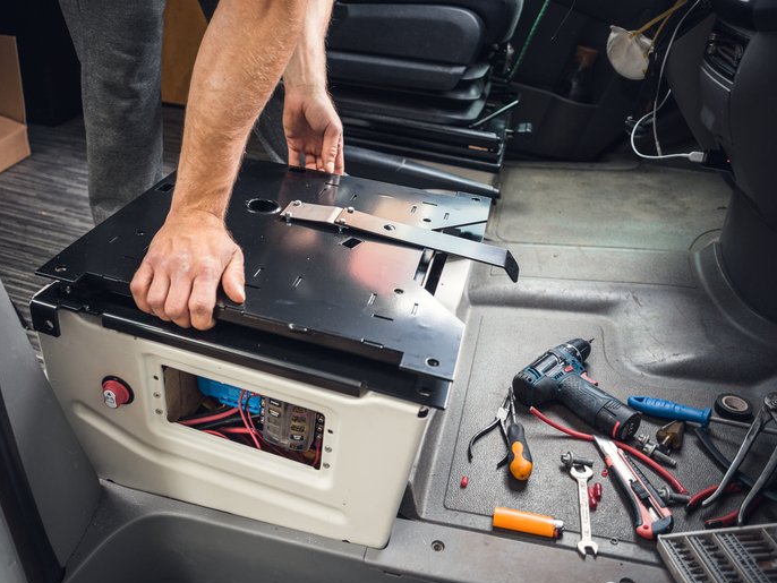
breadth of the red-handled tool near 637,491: 0.030 meters
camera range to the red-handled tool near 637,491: 1.019 meters
